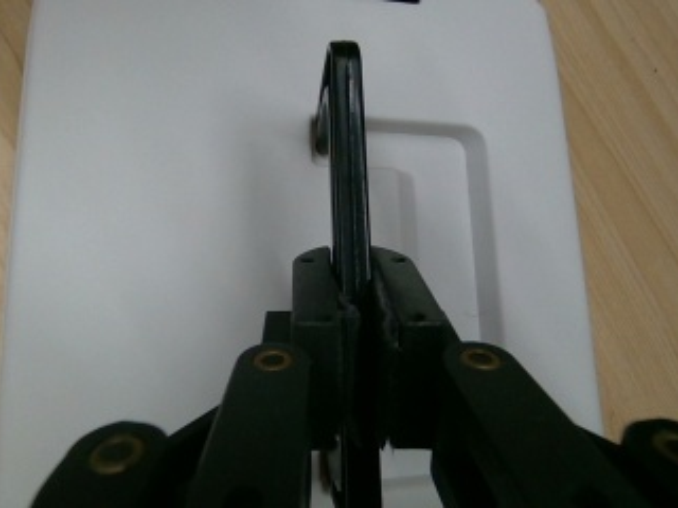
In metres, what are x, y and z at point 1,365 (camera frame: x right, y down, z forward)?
(-0.103, 0.034, 0.134)

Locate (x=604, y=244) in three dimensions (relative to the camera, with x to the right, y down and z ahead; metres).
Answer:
(0.109, -0.004, 0.195)

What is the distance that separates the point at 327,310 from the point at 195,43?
0.130 metres

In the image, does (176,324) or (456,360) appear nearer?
(456,360)

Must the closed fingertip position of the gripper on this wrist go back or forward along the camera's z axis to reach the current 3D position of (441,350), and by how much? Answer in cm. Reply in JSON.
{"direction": "back", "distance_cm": 3.6}

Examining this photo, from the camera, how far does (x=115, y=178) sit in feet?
0.485

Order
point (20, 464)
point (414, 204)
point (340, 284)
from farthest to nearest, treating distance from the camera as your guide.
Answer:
point (414, 204) → point (20, 464) → point (340, 284)

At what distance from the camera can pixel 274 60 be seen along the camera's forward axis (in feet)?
0.554

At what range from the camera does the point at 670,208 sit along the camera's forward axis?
20.9 cm

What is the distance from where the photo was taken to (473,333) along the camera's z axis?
0.175m

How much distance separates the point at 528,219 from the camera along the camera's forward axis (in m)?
0.180

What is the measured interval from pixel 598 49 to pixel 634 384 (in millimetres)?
147

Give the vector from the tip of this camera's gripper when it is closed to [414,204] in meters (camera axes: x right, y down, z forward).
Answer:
(0.026, -0.025, 0.064)

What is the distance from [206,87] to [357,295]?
0.109m

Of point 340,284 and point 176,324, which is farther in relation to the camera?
point 176,324

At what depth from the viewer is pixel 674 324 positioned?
7.80 inches

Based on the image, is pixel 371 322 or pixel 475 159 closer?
pixel 371 322

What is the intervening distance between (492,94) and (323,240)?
0.295 feet

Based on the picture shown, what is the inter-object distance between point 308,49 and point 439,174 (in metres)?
0.069

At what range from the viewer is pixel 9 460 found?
0.428ft

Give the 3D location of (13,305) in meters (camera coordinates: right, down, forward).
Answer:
(-0.101, 0.016, 0.136)

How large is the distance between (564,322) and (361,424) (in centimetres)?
11.9

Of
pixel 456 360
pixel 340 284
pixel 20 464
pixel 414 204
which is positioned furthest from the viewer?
pixel 414 204

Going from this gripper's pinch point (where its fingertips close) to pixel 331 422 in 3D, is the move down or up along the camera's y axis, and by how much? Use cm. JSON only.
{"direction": "down", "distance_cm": 2.2}

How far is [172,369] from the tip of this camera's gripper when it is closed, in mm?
71

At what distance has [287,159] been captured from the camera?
6.44 inches

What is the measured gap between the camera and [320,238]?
0.533 feet
